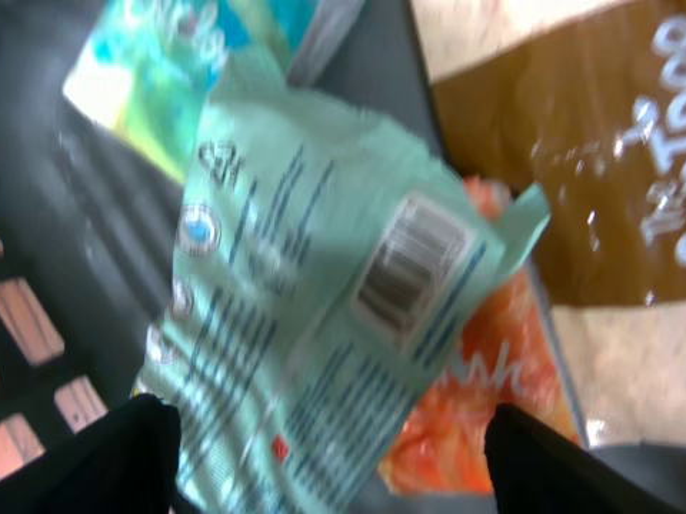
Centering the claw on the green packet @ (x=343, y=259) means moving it 0.2 inches right and 1.2 inches up.
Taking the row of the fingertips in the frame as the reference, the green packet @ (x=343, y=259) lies above it.
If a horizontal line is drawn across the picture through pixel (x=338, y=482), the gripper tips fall above it.
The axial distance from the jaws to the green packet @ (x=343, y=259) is 0.6 inches.
